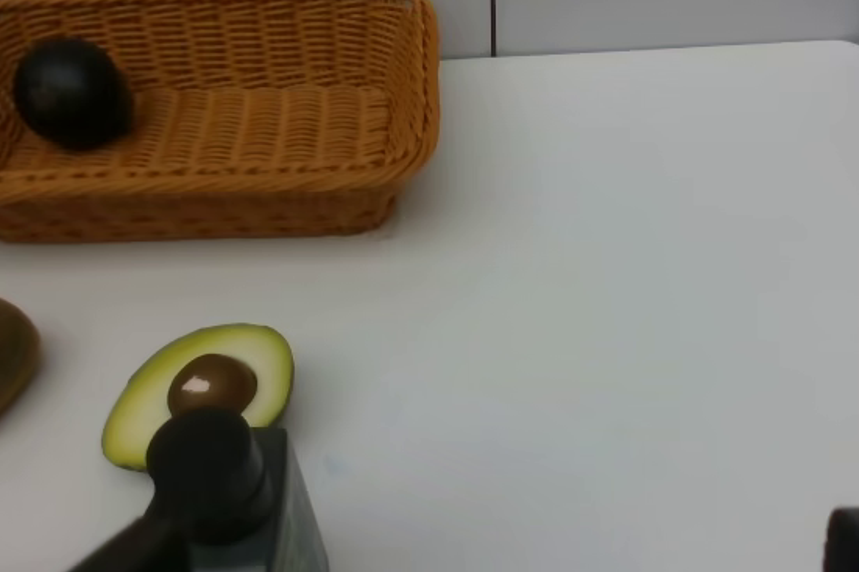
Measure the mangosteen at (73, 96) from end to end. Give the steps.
True size ≈ 6.8 cm
Edges: (73, 38), (73, 150)
Size in the image = 150 - 38 = 112 px
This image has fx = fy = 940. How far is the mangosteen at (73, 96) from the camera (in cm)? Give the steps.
Depth = focal length · true size / size in the image = 940 · 6.8 / 112 = 57.1 cm
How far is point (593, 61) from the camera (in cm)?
67.5
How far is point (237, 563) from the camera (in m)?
0.30
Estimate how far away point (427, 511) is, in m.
0.43
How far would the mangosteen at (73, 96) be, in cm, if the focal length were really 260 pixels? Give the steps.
Depth = focal length · true size / size in the image = 260 · 6.8 / 112 = 15.8 cm
